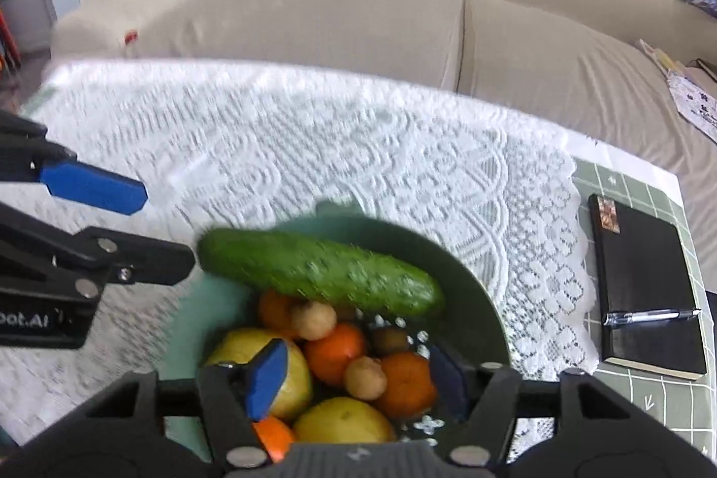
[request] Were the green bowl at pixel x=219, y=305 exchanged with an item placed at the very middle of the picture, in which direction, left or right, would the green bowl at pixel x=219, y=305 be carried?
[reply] Right
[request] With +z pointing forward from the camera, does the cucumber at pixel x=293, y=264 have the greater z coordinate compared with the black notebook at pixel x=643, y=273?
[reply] No
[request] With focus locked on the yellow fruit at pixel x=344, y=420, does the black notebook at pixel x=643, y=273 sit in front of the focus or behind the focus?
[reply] Behind the focus
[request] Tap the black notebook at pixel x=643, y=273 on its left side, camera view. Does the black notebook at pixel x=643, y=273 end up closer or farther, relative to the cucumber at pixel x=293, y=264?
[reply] Farther
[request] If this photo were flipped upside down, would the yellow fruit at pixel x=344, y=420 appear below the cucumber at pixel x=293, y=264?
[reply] No
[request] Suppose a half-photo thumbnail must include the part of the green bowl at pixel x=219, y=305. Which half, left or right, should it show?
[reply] Left
